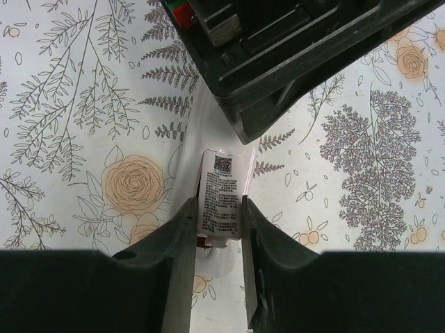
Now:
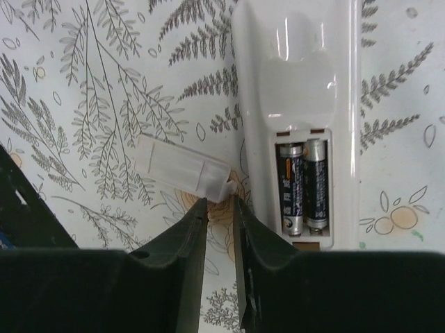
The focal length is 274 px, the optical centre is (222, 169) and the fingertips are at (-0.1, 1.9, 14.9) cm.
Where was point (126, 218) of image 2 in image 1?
[33, 189]
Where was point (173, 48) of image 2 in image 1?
[149, 69]
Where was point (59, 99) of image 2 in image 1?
[20, 60]
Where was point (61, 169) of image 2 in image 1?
out of view
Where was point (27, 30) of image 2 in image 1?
out of view
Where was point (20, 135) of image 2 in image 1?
out of view
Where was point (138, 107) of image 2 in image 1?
[100, 96]
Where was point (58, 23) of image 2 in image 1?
[59, 10]
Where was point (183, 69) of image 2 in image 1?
[150, 85]
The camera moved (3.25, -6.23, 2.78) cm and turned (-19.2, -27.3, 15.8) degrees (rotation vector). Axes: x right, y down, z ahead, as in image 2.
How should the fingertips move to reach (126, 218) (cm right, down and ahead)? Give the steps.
Match in image 1: (33, 189)
Lens distortion: small
Without the rotation = (33, 189) rotated by (19.2, 27.3, -15.8) degrees = (184, 126)
Parallax in y = 126 − 218 = -92 px
Pixels from centre = 126 − 169 = -43 px
Depth = (focal length × move down − pixels from centre × move ahead) / parallax = (274 × (-6.23) − (-43) × 2.78) / (-92) = (-1707.02 − (-119.54)) / (-92) = -1587.48 / (-92) = 17.3 cm
Right of the camera = (x − centre x) × depth / focal length = (126 − 222) × 17.3 / 274 = -6.1 cm
Down from the camera = (y − centre y) × depth / focal length = (218 − 169) × 17.3 / 274 = 3.1 cm
Offset = (right, down, depth) − fingertips = (-6.1, 3.1, 17.3) − (-0.1, 1.9, 14.9) = (-6.0, 1.2, 2.4) cm
Would closing now pinch that exact spot? no
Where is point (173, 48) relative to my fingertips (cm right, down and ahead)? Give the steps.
Match in image 1: (149, 69)
Lens distortion: small
Without the rotation = (149, 69) rotated by (19.2, 27.3, -15.8) degrees = (238, -37)
Parallax in y = -37 − 48 = -85 px
Pixels from centre = -37 − 169 = -206 px
Depth = (focal length × move down − pixels from centre × move ahead) / parallax = (274 × (-6.23) − (-206) × 2.78) / (-85) = (-1707.02 − (-572.68)) / (-85) = -1134.34 / (-85) = 13.3 cm
Right of the camera = (x − centre x) × depth / focal length = (173 − 222) × 13.3 / 274 = -2.4 cm
Down from the camera = (y − centre y) × depth / focal length = (48 − 169) × 13.3 / 274 = -5.9 cm
Offset = (right, down, depth) − fingertips = (-2.4, -5.9, 13.3) − (-0.1, 1.9, 14.9) = (-2.3, -7.8, -1.6) cm
Would closing now pinch that exact spot? no
